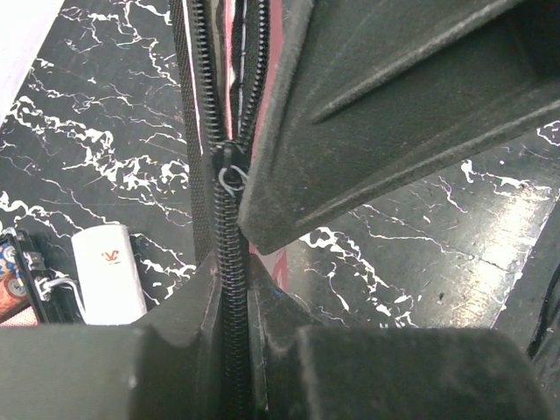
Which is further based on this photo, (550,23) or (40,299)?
(40,299)

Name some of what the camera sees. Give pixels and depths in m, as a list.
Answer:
- slider [229,171]: 0.108 m

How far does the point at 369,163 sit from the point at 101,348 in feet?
0.24

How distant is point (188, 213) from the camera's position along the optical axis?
0.45 m

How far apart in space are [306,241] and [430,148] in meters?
0.33

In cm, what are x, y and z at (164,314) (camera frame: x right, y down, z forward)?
(-2.6, 2.3, 8.1)

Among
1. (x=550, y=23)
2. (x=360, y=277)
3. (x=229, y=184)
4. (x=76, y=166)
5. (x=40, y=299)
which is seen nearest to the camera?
(x=550, y=23)

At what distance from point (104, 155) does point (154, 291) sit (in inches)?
7.93

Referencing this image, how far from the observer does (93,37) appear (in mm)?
537

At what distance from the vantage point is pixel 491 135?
0.08m

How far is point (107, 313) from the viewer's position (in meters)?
0.39

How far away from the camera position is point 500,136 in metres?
0.08

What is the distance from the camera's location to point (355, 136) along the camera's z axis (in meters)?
0.09

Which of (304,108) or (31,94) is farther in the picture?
(31,94)

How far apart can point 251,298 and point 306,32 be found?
6.2 centimetres

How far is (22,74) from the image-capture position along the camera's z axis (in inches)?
21.86

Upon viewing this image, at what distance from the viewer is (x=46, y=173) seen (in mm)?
516

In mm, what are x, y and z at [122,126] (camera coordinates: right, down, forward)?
(-214, -114, 498)
